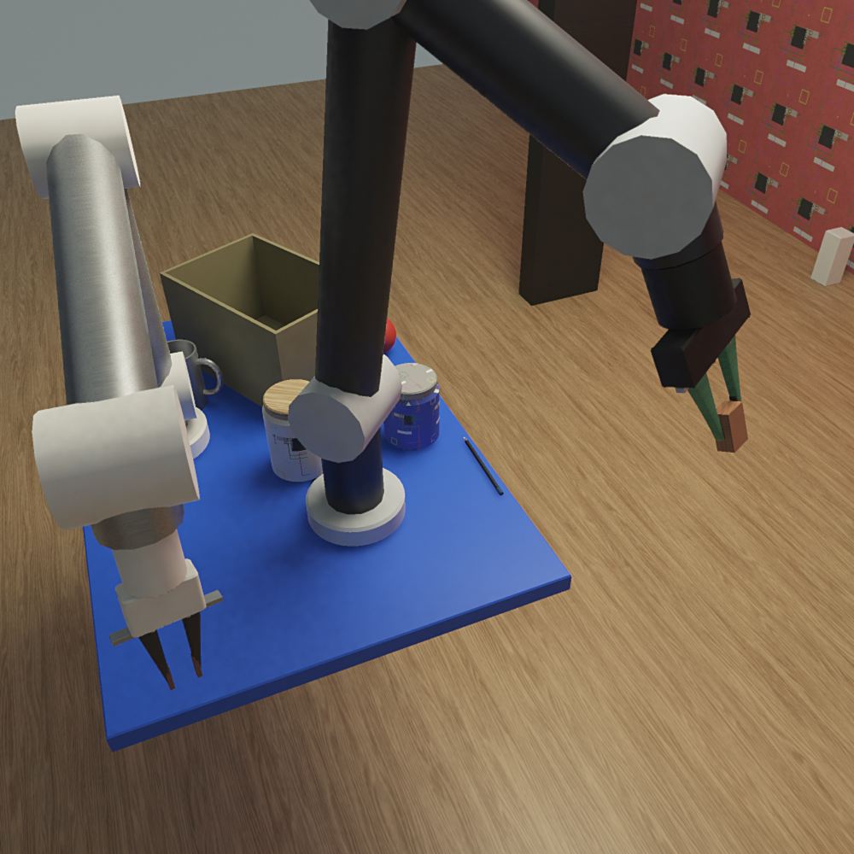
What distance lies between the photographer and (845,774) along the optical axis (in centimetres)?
156.8

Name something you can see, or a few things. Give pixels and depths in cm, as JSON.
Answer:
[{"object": "pencil", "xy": [484, 468], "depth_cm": 118.9}]

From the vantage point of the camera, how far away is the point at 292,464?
115.1 centimetres

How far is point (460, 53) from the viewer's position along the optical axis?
2.170ft

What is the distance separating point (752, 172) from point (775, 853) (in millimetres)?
3011

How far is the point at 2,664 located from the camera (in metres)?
1.789

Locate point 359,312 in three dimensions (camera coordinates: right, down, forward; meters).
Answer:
(-0.074, -0.125, 0.873)

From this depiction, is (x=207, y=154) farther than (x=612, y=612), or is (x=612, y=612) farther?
(x=207, y=154)

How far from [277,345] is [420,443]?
0.262 meters

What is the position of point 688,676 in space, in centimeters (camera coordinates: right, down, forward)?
(57.4, 54.7, 174.4)

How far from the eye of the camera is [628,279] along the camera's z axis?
3.155 meters

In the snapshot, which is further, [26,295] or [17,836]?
[26,295]

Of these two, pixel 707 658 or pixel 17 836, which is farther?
pixel 707 658

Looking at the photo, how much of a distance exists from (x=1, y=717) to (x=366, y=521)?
1140mm

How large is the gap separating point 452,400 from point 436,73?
12.328ft

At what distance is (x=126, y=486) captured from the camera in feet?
2.104

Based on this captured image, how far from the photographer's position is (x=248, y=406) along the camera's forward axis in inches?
52.23

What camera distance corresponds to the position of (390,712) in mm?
1685
